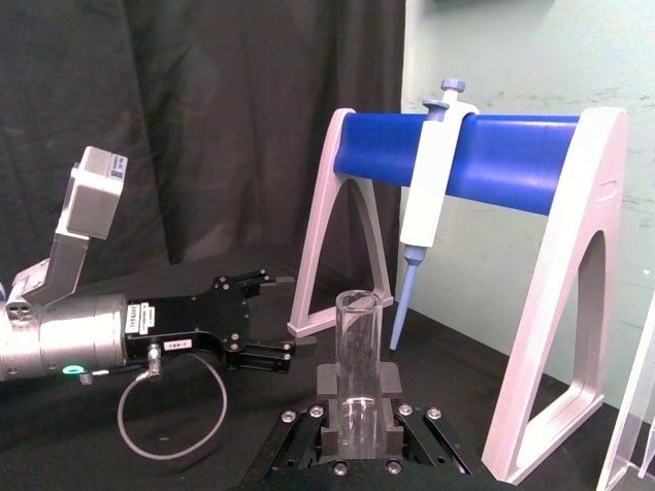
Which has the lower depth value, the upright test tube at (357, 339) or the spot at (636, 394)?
Should be the upright test tube at (357, 339).
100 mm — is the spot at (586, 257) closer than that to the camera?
no
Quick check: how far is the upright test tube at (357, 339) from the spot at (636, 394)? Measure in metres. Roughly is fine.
Roughly 0.25 m.
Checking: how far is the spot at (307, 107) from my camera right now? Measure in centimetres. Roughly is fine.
Maybe 79 cm.
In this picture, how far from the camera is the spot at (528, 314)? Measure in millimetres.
283 mm.
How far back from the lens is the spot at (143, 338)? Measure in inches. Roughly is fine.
I'd estimate 12 in.
